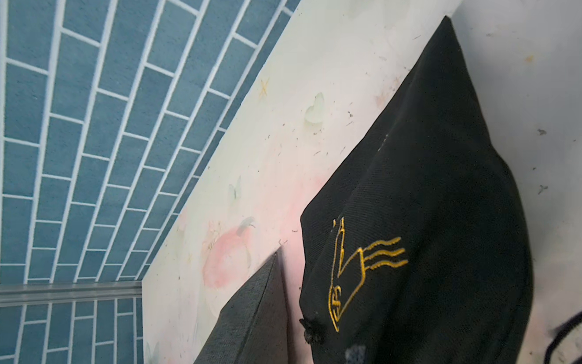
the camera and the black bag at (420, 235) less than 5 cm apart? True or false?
false

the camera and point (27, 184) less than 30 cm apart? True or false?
false

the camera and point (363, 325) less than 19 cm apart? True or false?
true

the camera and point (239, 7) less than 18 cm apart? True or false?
false

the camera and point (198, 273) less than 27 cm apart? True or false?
false

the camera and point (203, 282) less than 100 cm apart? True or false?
true

